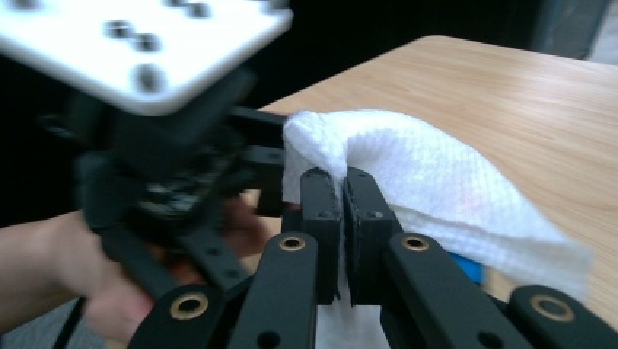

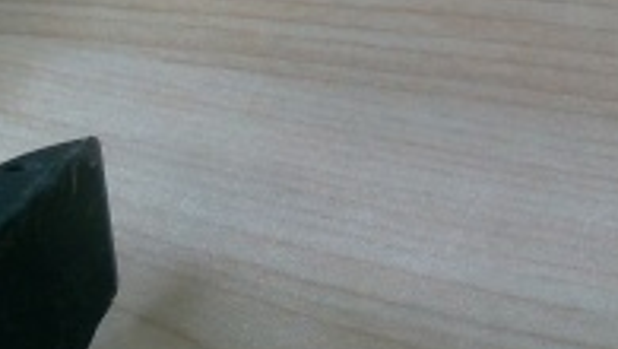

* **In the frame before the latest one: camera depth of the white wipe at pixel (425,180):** 14cm
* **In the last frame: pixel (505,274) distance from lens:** 10cm
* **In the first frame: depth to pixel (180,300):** 7cm
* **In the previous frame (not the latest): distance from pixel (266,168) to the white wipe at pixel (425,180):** 7cm
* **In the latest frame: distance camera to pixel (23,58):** 13cm
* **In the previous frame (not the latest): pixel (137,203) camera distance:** 8cm
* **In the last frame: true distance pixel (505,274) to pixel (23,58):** 9cm
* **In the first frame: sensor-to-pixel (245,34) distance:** 7cm
